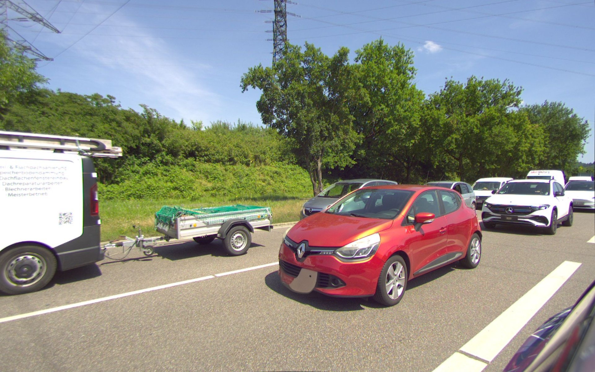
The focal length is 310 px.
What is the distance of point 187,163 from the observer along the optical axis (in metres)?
21.2

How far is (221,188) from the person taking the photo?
19.5 m

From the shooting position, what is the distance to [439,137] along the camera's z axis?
85.5ft

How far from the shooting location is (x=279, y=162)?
27.9 meters

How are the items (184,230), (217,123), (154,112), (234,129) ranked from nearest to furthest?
(184,230)
(154,112)
(217,123)
(234,129)

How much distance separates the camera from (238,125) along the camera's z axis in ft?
99.6

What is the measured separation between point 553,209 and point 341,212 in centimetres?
790

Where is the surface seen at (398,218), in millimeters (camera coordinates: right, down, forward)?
(1379, 453, 4045)

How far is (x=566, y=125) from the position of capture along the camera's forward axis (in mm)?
47307

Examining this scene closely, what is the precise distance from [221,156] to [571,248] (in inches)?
831

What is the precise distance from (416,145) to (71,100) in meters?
30.0

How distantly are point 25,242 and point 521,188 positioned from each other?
13.8 m

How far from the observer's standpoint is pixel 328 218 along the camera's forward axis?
4.39 meters

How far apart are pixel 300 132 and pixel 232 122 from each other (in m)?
17.8

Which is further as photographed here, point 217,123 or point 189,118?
point 217,123

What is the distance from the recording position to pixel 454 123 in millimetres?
24988

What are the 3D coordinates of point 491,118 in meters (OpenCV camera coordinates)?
(18.26, -5.71, 28.45)

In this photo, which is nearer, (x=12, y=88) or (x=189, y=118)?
(x=12, y=88)

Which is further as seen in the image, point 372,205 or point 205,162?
point 205,162

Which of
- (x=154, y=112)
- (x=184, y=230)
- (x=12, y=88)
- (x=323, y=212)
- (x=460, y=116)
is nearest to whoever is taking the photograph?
(x=323, y=212)

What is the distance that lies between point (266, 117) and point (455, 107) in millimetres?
23713

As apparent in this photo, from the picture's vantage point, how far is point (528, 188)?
10931mm

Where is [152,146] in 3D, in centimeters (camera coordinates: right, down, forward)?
(-900, -222, 1955)
